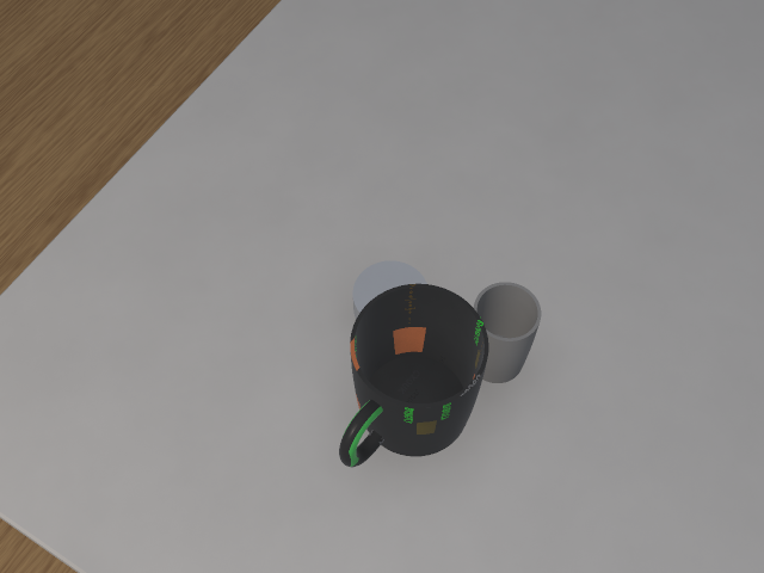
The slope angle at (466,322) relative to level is 89 deg.
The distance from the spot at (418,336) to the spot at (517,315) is 6.6 centimeters.
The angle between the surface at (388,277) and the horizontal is 0 deg.
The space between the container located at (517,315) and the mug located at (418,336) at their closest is 0.5 centimeters.
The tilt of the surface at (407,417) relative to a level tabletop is 89 deg.
